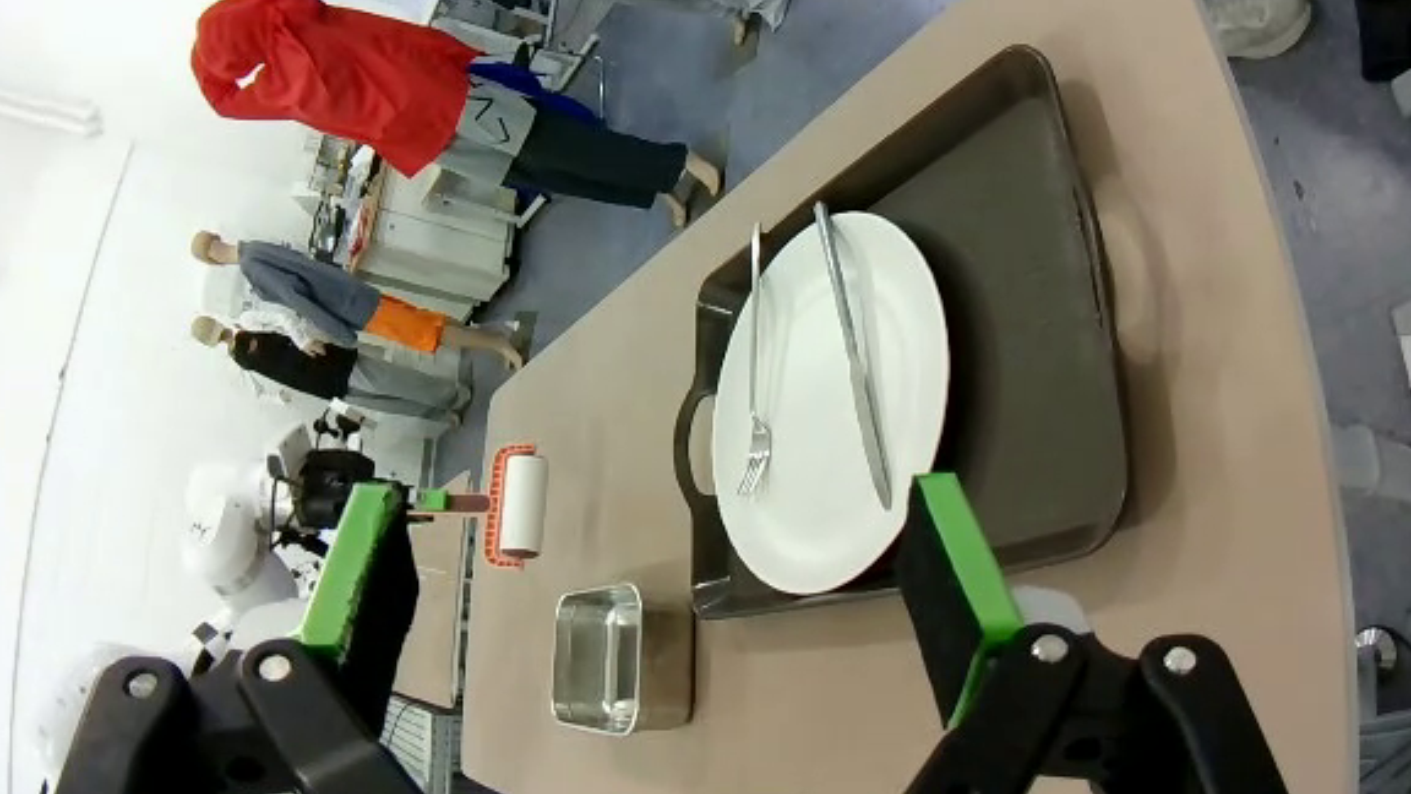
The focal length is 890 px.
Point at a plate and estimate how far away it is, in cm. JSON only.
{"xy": [814, 528], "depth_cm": 56.2}
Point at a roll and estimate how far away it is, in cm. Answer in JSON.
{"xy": [520, 520], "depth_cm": 87.6}
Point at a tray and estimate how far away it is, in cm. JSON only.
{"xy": [978, 177], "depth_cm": 52.2}
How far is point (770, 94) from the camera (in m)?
2.52
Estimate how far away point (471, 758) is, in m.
1.08
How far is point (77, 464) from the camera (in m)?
4.10
